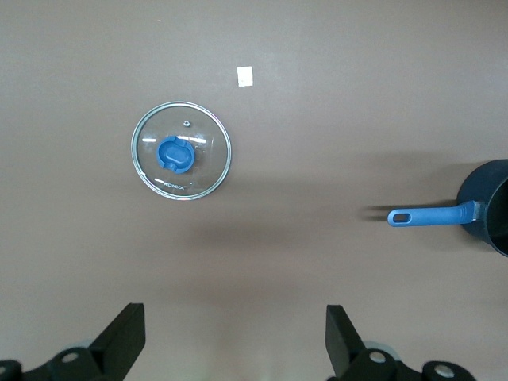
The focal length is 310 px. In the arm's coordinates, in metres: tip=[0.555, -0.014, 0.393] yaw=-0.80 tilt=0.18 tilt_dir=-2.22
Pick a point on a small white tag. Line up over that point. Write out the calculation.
Small white tag: at (246, 71)
Where the gripper would land: (244, 169)
Error right in the image ≈ 0.009 m
Error up in the image ≈ 0.166 m
Image right, in the arm's axes = (cos(yaw), sin(yaw)) = (cos(-0.80), sin(-0.80)) = (0.697, -0.717)
Image up, in the arm's axes = (-sin(yaw), cos(yaw)) = (0.717, 0.697)
Move = error right × image right + error up × image up = 0.009 × (0.697, -0.717) + 0.166 × (0.717, 0.697) = (0.125, 0.109) m
Goal = tip + move = (0.555, -0.014) + (0.125, 0.109) = (0.680, 0.095) m
Distance to move = √(0.125² + 0.109²) = 0.166 m
Already lined up (within 0.02 m)? 0.166 ≥ 0.02, so no
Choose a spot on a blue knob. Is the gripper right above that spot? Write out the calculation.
Blue knob: at (175, 151)
Where the gripper would land: (244, 169)
Error right in the image ≈ -0.108 m
Error up in the image ≈ 0.042 m
Image right, in the arm's axes = (cos(yaw), sin(yaw)) = (cos(-0.80), sin(-0.80)) = (0.697, -0.717)
Image up, in the arm's axes = (-sin(yaw), cos(yaw)) = (0.717, 0.697)
Move = error right × image right + error up × image up = -0.108 × (0.697, -0.717) + 0.042 × (0.717, 0.697) = (-0.045, 0.107) m
Goal = tip + move = (0.555, -0.014) + (-0.045, 0.107) = (0.510, 0.093) m
Distance to move = √((-0.045)² + 0.107²) = 0.116 m
Lined up (within 0.02 m)? 0.116 ≥ 0.02, so no
